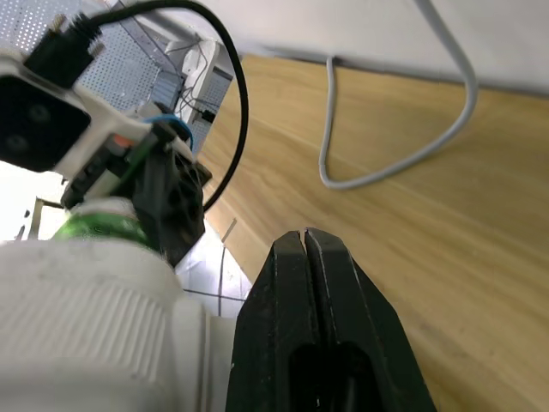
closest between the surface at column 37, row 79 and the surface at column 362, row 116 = the surface at column 37, row 79
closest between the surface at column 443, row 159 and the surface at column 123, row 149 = the surface at column 123, row 149
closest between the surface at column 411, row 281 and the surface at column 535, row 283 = the surface at column 535, row 283
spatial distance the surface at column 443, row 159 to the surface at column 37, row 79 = 29.3 centimeters
